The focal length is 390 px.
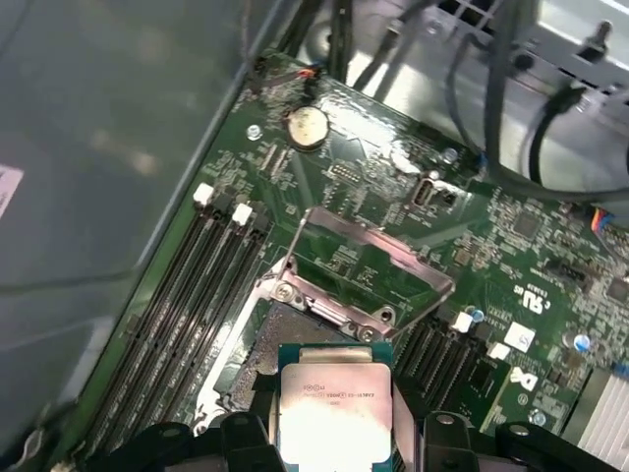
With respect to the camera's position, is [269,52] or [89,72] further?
[269,52]

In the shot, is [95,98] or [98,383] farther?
[98,383]

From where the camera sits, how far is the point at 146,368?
19.7 cm

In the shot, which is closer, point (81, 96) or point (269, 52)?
point (81, 96)

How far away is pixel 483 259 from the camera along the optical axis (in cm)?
20.1

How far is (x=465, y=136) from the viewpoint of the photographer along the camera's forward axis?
0.215 meters

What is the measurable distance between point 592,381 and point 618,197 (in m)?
0.094

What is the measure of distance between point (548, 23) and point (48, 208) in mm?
162

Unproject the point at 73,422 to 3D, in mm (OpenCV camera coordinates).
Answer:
(-122, 92, 196)

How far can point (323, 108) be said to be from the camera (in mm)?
202

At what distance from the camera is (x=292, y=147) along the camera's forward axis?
0.662 feet

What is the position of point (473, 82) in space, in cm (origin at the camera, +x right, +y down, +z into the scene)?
(9.0, -9.0, 21.7)

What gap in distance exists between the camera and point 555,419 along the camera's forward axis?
0.199 metres

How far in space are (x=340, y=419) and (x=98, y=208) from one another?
11.8cm

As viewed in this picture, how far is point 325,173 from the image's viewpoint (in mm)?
202

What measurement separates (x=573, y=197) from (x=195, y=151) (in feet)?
0.624

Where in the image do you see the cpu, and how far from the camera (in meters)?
(332, 413), 0.149 meters

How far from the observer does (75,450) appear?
19.0 cm
